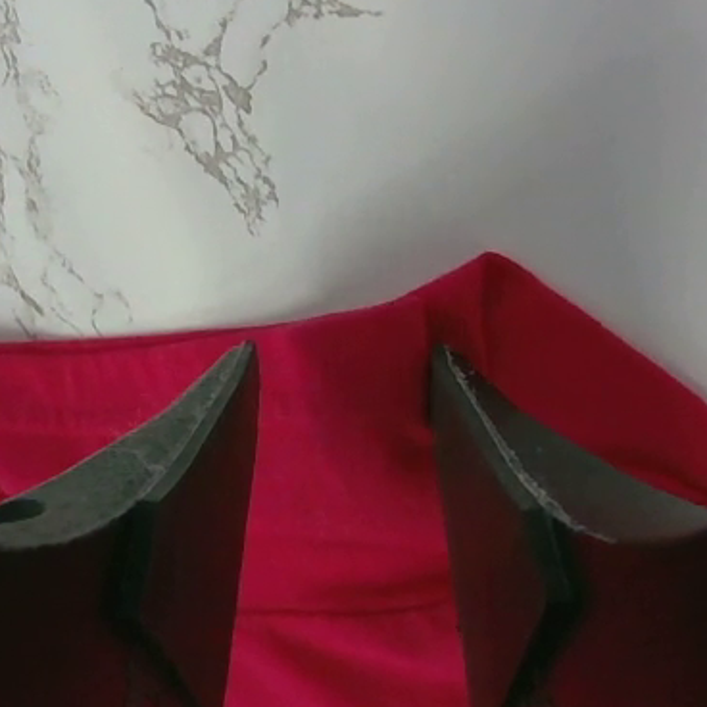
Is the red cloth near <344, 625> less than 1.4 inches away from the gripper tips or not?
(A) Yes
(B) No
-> B
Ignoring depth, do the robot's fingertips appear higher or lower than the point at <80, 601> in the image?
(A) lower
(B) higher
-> B
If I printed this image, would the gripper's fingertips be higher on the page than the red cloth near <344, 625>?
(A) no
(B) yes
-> B
